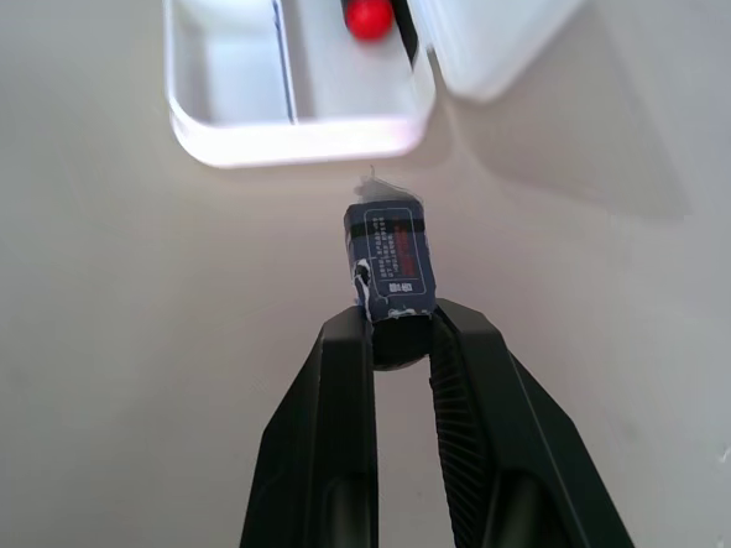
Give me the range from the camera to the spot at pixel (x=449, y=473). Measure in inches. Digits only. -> 3.1
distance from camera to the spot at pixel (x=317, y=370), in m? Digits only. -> 0.072
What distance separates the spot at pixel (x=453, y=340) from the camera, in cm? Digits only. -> 7.8
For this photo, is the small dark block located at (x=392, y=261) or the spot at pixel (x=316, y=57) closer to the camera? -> small dark block located at (x=392, y=261)
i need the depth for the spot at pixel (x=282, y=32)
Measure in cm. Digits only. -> 20.4
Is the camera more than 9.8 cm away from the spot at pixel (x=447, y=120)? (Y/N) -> Y.
